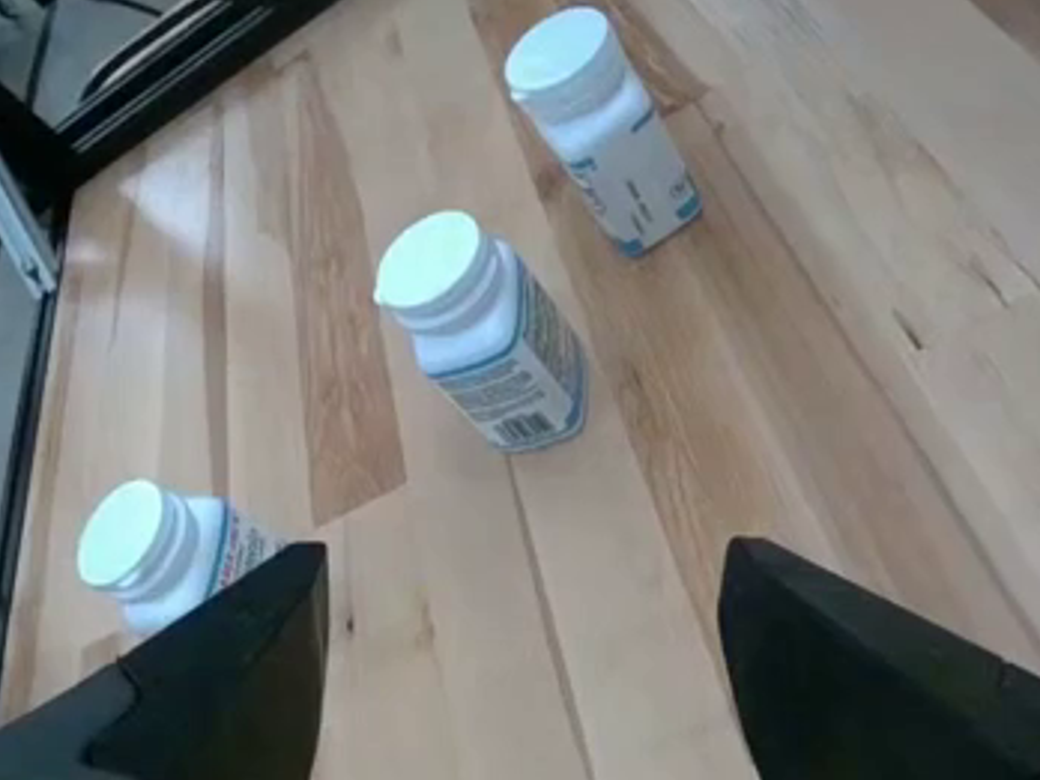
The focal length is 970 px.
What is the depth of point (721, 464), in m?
0.316
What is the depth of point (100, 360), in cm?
57.8
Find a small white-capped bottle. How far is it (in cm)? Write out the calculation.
Pixel: (171, 545)
Endpoints: (118, 597), (215, 500)
Span in the image = sqrt((215 - 118)**2 + (597 - 500)**2) = 137 px
Actual span ~ 4.6 cm
Distance from the camera = focal length * actual span / span in the image = 970 * 4.6 / 137 = 32.6 cm
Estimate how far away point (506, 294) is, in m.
0.317
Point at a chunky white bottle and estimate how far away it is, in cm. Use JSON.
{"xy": [578, 88], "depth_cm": 33.0}
